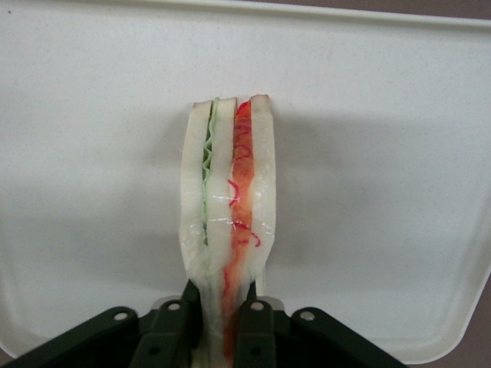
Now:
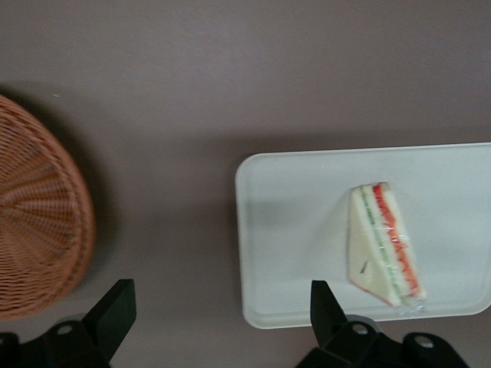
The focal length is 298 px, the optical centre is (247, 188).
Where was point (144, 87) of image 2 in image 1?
out of view
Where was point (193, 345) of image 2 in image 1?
out of view
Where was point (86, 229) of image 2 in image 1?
out of view
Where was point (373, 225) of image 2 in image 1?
[205, 182]
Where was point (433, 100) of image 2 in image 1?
out of view
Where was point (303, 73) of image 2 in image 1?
out of view
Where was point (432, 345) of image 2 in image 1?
on the gripper
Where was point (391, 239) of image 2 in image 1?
[233, 218]
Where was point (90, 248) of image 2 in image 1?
out of view
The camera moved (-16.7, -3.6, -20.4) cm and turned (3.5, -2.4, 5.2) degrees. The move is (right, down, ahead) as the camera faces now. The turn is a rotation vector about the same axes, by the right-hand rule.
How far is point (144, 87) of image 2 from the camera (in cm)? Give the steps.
Same point in image 1: out of view, so can't triangulate
Estimated depth ≈ 34.5 cm
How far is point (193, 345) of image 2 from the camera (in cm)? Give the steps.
Same point in image 1: out of view, so can't triangulate
Estimated depth ≈ 46.0 cm
